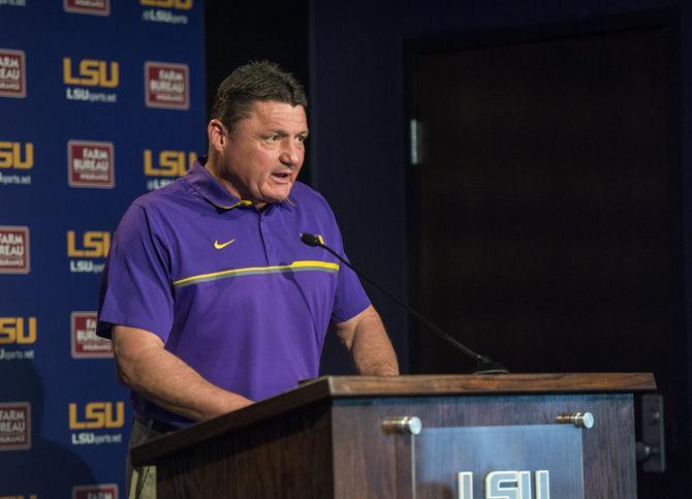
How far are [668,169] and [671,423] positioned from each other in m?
0.92

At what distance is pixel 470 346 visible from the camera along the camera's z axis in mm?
10047

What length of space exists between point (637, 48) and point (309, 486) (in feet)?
19.3

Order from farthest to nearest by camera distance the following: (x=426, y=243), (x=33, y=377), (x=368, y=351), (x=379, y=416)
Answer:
(x=426, y=243)
(x=33, y=377)
(x=368, y=351)
(x=379, y=416)

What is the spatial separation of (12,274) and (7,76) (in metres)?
0.69

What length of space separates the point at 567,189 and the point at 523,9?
2.41 ft

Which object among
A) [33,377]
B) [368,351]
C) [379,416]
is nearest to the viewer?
[379,416]

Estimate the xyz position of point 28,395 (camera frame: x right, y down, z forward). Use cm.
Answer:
(-108, 49, 858)

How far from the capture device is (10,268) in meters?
8.56

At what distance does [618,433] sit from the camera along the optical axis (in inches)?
173

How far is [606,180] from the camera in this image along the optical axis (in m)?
9.52

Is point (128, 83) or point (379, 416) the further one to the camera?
point (128, 83)

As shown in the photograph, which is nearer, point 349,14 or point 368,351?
point 368,351

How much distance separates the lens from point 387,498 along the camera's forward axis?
12.4ft

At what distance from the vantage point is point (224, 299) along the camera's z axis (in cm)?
516

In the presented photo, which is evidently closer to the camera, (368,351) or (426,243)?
(368,351)

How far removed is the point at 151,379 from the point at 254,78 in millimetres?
955

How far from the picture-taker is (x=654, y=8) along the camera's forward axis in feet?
30.5

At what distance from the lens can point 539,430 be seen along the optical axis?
4113mm

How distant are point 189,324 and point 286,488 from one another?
1344 millimetres

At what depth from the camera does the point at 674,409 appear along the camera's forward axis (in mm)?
9086

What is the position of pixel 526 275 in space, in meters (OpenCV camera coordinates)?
(0.70, 0.10, 9.79)

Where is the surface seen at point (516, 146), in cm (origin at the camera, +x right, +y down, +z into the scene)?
(67, -40, 986)
